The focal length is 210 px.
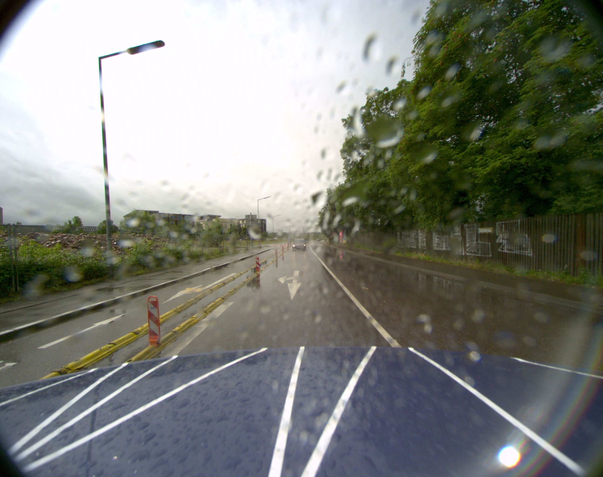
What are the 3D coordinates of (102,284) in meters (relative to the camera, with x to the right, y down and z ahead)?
(-7.43, 1.60, 7.85)

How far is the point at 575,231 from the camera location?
6.35 m

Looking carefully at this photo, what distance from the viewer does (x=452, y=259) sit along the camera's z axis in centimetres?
1114

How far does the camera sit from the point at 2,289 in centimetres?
552

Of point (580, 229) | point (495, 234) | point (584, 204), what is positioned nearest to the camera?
point (580, 229)

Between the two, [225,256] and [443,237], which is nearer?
[443,237]

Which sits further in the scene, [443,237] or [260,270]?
[443,237]

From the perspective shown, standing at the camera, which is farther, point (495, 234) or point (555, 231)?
point (495, 234)

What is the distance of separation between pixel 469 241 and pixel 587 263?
3920mm

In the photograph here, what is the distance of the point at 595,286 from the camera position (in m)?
5.68

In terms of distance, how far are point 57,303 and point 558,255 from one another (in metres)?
14.9

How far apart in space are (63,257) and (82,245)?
1337 cm

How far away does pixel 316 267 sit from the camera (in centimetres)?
1213

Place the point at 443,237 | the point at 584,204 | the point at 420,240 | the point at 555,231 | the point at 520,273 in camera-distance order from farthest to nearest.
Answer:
1. the point at 584,204
2. the point at 420,240
3. the point at 443,237
4. the point at 520,273
5. the point at 555,231

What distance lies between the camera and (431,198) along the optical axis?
373 inches

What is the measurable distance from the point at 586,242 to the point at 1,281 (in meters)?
16.1

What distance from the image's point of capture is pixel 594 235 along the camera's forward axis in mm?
5981

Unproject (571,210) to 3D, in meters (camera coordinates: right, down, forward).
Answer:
(34.14, -3.84, 26.95)

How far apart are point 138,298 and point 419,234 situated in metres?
15.2

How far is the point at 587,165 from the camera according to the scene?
692 cm

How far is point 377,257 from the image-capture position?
16.2m

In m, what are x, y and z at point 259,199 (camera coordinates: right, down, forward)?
(-7.37, -7.03, 36.57)

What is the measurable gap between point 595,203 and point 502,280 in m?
32.5
